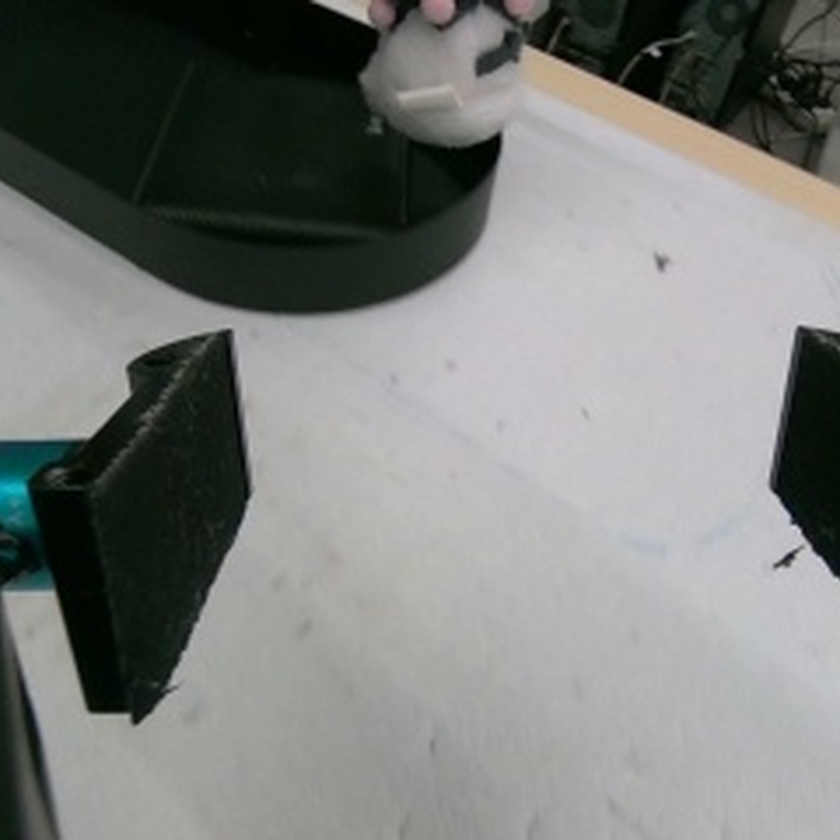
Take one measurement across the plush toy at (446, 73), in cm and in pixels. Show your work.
Physical size: about 5.4 cm
Edges: (365, 73), (519, 73)
Size in the image = 519 - 365 = 154 px
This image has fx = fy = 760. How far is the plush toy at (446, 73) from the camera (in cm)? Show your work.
Distance = focal length * physical size / size in the image = 760 * 5.4 / 154 = 26.6 cm
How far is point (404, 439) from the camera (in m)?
0.233
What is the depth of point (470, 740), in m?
0.179
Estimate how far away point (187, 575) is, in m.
0.089
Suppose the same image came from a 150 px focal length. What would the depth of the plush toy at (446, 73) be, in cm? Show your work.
Distance = focal length * physical size / size in the image = 150 * 5.4 / 154 = 5.3 cm
